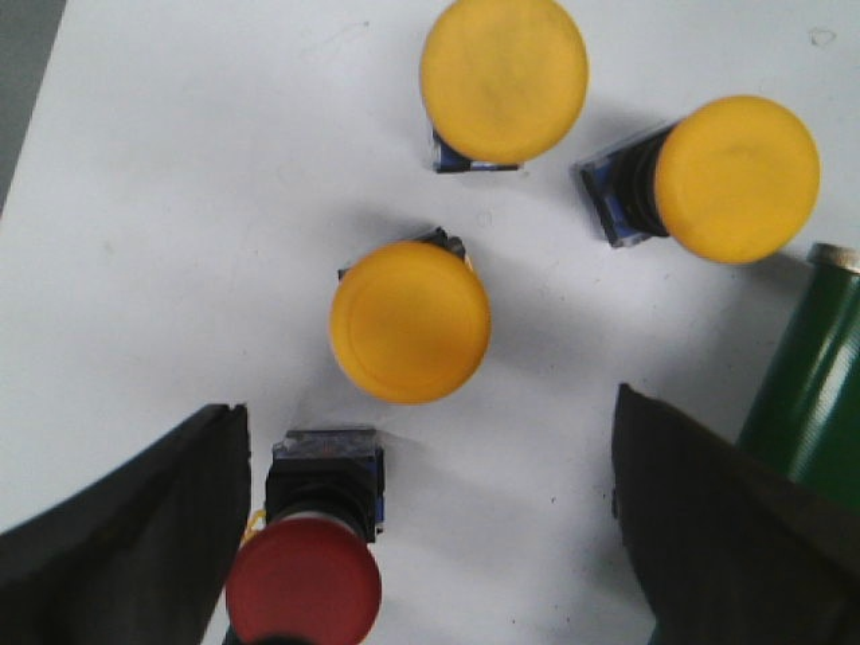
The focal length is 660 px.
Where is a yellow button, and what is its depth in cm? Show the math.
Pixel: (503, 61)
Edges: (421, 81), (586, 81)
Size in the image = 586 − 421 = 165 px
Actual size ≈ 3.7 cm
Depth = focal length × actual size ÷ size in the image = 660 × 3.7 ÷ 165 = 14.8 cm
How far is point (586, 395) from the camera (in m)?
0.239
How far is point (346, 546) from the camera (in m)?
0.163
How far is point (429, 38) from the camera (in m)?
0.151
